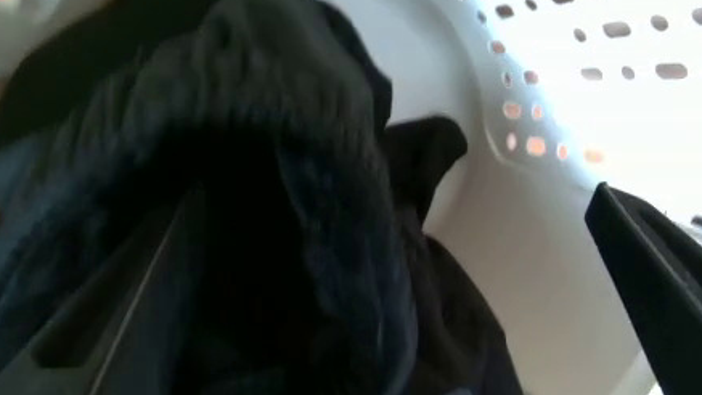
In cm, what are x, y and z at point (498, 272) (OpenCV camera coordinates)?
(12.7, 6.4, 44.2)

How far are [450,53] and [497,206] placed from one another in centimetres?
14.9

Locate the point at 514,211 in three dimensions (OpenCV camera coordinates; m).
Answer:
(0.148, 0.013, 0.468)

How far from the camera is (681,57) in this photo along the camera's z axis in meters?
0.299

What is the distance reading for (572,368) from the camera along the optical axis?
0.348 meters

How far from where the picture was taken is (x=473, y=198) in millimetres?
511

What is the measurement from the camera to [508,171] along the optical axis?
19.51 inches

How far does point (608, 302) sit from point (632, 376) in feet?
0.191

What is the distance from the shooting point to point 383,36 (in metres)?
0.469

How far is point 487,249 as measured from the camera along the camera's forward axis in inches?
18.26

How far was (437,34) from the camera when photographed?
0.487 metres

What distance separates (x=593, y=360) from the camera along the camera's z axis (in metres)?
0.343

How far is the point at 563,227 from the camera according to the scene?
0.424 meters

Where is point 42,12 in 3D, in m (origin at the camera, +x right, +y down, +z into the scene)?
(-0.117, -0.070, 0.204)
